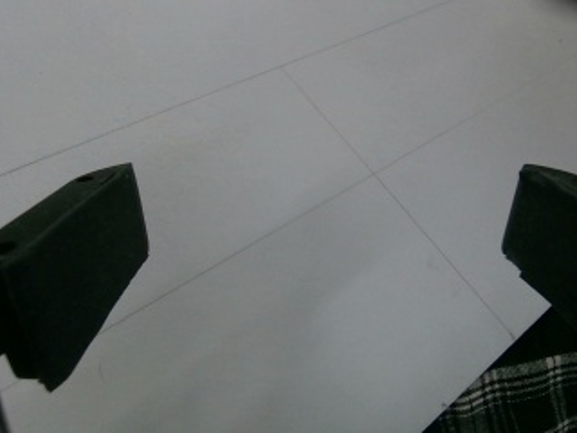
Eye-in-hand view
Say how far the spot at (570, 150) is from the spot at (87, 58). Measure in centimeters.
30.4 cm

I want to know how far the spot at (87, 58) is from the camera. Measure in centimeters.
22.9 cm

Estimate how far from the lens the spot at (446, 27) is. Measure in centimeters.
28.7 cm

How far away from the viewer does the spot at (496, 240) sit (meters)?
0.209 m

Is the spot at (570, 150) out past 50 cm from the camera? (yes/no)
no

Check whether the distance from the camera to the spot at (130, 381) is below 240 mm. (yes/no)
yes

